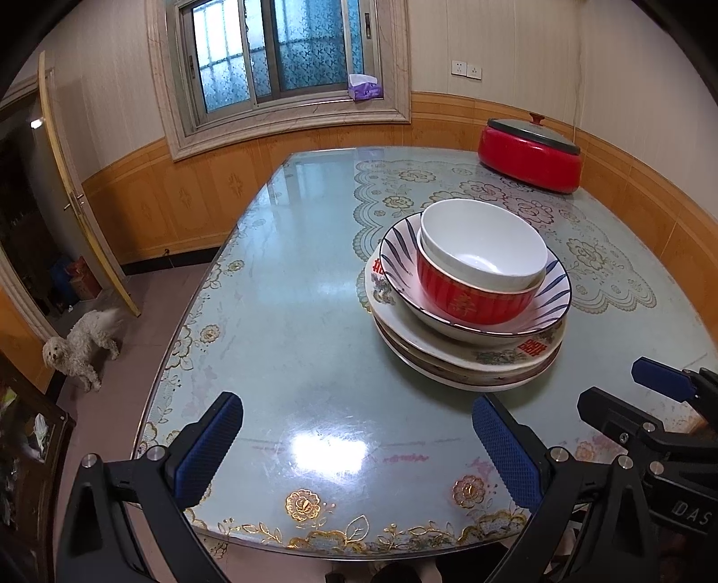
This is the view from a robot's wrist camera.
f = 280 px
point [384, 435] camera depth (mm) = 205
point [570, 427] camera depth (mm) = 183
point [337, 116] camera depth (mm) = 1162
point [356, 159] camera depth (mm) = 691
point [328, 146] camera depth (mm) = 1296
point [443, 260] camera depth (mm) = 185
